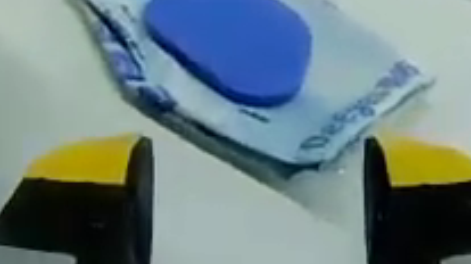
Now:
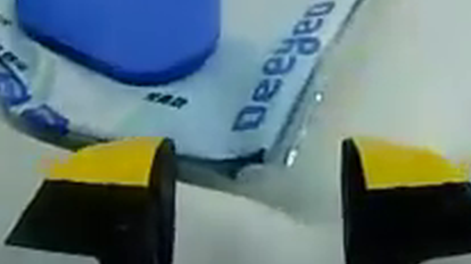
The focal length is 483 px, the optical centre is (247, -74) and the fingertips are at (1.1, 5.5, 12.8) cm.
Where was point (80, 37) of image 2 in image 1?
[195, 51]
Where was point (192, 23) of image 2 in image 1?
[284, 71]
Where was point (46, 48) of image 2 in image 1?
[163, 50]
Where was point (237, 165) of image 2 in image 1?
[295, 169]
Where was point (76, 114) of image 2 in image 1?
[183, 102]
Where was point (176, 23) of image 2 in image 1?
[272, 68]
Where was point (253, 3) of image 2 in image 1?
[335, 75]
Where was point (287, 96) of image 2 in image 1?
[345, 136]
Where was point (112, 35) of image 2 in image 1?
[220, 59]
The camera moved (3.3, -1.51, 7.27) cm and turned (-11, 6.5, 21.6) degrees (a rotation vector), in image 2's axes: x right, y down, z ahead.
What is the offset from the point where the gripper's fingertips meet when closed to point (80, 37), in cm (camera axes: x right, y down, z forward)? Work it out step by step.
Same point in image 1: (195, 51)
Lens distortion: too large to triangulate
Depth ≈ 18.4 cm
Right of the camera ≈ -6.8 cm
Down from the camera ≈ 4.5 cm
From the fingertips = (right, down, depth) - fingertips = (-6.8, 4.5, 18.4) - (1.1, 5.5, 12.8) = (-7.9, -1.0, 5.6) cm
Between the fingers? no
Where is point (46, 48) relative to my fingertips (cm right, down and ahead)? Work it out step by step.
Same point in image 1: (163, 50)
Lens distortion: too large to triangulate
Depth ≈ 18.7 cm
Right of the camera ≈ -8.5 cm
Down from the camera ≈ 5.2 cm
From the fingertips = (right, down, depth) - fingertips = (-8.5, 5.2, 18.7) - (1.1, 5.5, 12.8) = (-9.6, -0.3, 5.9) cm
Between the fingers? no
